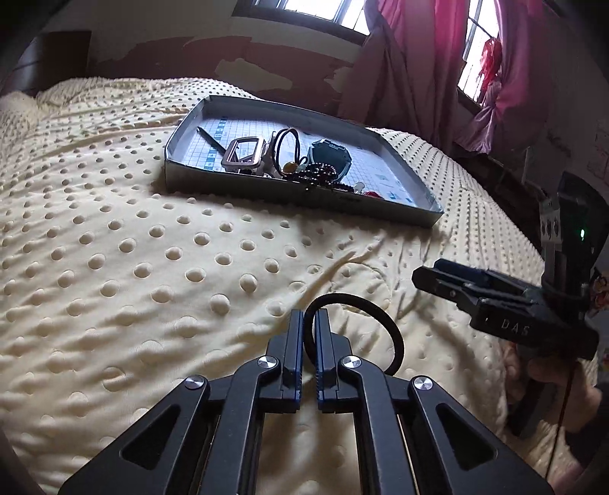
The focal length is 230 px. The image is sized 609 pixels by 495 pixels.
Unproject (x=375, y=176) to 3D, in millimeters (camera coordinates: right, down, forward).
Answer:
(109, -126, 343)

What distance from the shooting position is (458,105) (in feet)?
3.069

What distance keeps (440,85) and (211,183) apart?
1.193 meters

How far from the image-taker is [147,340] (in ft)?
0.263

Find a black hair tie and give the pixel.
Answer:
(385, 324)

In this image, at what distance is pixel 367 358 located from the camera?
124 millimetres

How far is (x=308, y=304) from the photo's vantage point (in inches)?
5.38

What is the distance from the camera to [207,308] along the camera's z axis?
107mm

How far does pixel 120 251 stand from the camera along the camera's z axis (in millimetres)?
102

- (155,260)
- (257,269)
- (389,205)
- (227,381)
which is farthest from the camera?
(389,205)

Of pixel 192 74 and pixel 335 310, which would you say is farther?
pixel 192 74

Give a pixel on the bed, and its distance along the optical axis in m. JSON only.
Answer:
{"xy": [152, 248], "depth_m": 0.115}

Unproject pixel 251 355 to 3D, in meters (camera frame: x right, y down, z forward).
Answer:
(-0.026, 0.047, 0.102)

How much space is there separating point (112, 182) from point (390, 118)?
118.7 cm

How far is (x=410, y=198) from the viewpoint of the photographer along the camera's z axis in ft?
1.139

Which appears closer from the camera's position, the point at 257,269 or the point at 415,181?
the point at 257,269

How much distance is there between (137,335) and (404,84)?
1.279 metres

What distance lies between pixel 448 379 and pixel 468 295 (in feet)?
0.189

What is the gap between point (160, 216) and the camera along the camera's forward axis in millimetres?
134
